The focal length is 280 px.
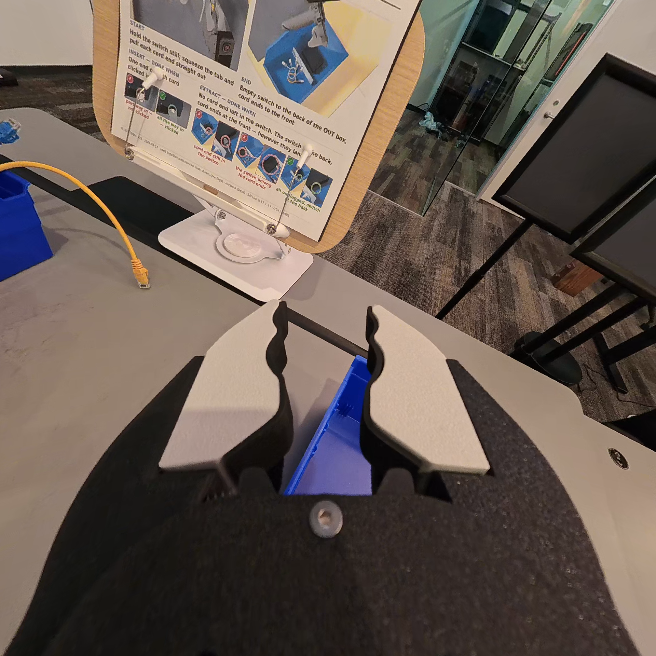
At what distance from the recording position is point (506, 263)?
248.9 centimetres

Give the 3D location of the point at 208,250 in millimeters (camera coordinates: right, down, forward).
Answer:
(-198, -128, 456)

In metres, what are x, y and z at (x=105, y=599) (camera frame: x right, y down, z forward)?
(-0.032, 0.039, 0.040)

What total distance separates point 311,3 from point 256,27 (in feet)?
0.183

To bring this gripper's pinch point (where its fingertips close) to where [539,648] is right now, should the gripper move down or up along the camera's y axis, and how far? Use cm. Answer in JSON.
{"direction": "down", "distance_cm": 5.3}

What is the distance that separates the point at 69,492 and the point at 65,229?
0.368 m

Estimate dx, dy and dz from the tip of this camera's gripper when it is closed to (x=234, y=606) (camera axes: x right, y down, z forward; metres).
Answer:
(-0.013, 0.050, -0.103)

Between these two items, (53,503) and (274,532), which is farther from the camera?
(53,503)

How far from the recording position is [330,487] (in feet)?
0.971

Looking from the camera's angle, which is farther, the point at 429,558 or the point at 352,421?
the point at 352,421

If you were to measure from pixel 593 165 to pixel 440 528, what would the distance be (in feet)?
3.091

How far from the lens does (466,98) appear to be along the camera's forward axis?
191.43 inches

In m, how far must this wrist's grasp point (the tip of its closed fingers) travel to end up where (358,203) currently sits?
0.206

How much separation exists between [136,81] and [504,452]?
0.462 metres

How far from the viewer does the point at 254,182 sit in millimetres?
312

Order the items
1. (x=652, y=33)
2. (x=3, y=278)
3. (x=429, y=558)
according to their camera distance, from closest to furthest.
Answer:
1. (x=429, y=558)
2. (x=3, y=278)
3. (x=652, y=33)

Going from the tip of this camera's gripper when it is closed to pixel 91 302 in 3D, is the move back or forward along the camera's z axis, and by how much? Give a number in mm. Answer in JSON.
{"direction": "forward", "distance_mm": 204}

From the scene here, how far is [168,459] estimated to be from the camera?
61mm

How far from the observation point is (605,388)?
5.797 feet

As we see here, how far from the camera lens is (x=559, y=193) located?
701mm

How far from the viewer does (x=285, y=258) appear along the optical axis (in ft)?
1.646

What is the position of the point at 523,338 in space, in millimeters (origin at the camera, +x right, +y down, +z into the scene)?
(1222, 65, 1722)

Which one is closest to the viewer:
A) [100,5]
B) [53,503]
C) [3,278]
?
[53,503]

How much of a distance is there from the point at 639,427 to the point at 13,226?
1.251m

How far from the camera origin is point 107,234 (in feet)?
1.374

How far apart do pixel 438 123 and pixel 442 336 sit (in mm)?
6009
